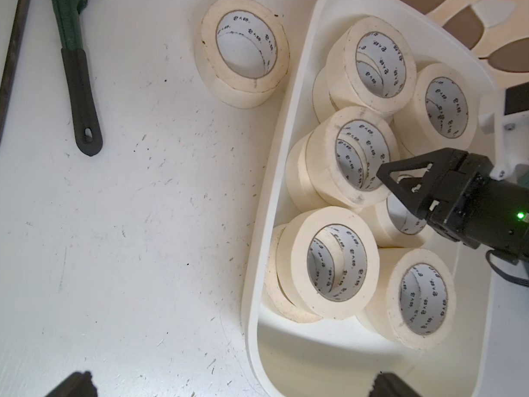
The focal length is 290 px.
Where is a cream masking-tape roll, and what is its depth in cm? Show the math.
Location: (242, 49)
Edges: (211, 91), (269, 10)
Size in the image = sqrt((269 - 211)**2 + (91 - 10)**2) = 100 px
True size ~ 12.2 cm
Depth = focal length * true size / size in the image = 290 * 12.2 / 100 = 35.4 cm
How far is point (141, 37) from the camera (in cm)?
34.6
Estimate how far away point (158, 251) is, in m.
0.33
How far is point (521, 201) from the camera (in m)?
0.24
